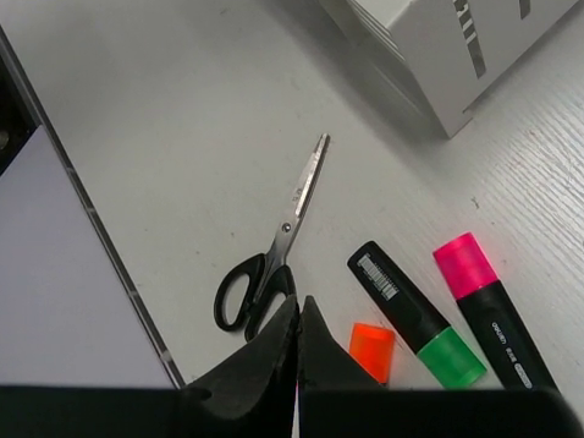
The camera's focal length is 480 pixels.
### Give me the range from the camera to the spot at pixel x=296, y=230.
I'd say 34.1 cm.

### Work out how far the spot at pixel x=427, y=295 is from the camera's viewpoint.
Close to 29.0 cm.

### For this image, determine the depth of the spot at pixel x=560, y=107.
Close to 27.3 cm.

